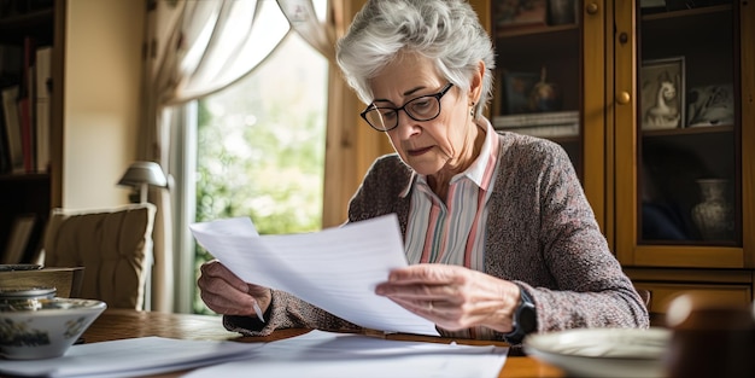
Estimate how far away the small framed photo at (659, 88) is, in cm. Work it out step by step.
Edges: (662, 58), (662, 129)
True span ≈ 20.9 cm
Apparent span = 129 - 58 = 71 px
Focal length ≈ 760 px
Distance from the camera = focal length · true span / apparent span = 760 · 20.9 / 71 = 223.7 cm
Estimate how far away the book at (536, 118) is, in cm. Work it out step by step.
Edges: (493, 122), (579, 117)
True span ≈ 27.3 cm
Apparent span = √((579 - 493)² + (122 - 117)²) = 86 px
Distance from the camera = focal length · true span / apparent span = 760 · 27.3 / 86 = 241.3 cm
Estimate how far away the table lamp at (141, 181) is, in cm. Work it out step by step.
Edges: (134, 162), (166, 188)
True span ≈ 15.5 cm
Apparent span = √((166 - 134)² + (188 - 162)²) = 41 px
Distance from the camera = focal length · true span / apparent span = 760 · 15.5 / 41 = 287.3 cm
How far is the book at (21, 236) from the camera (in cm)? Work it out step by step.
Edges: (27, 215), (9, 264)
True span ≈ 23.1 cm
Apparent span = √((27 - 9)² + (264 - 215)²) = 52 px
Distance from the camera = focal length · true span / apparent span = 760 · 23.1 / 52 = 337.6 cm
